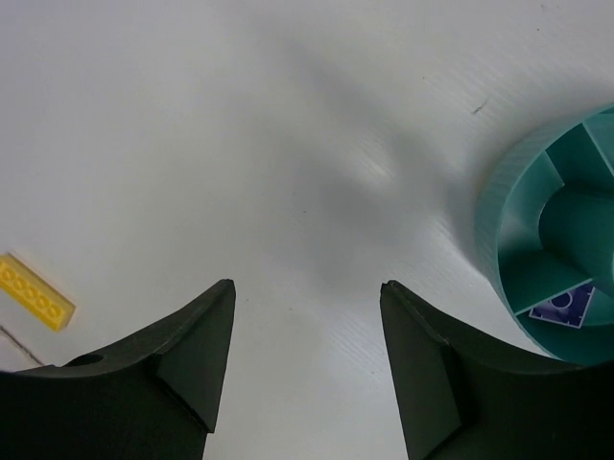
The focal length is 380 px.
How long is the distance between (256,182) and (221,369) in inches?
8.57

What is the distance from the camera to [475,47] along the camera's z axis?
10.44 inches

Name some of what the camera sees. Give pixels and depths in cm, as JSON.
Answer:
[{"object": "tub", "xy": [494, 206], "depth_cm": 21.3}]

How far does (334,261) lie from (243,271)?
0.084m

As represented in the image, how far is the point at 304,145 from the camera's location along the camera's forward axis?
0.306 metres

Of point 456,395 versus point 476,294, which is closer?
point 456,395

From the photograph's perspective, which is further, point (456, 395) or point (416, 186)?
point (416, 186)

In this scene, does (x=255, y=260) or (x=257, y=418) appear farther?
(x=257, y=418)

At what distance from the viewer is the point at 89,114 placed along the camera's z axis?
34.6cm

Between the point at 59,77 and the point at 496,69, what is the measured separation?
14.73 inches

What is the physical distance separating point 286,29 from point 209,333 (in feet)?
0.860

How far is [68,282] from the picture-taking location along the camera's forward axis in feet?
1.275

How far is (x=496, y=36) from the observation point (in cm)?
26.1

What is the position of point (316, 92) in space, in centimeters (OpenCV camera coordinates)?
(0.2, -11.2, 29.6)

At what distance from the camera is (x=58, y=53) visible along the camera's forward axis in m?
0.341

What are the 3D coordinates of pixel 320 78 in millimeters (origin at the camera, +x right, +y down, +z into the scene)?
(5, -122, 293)

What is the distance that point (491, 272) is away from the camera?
0.702 ft

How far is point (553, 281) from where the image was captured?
0.689 ft
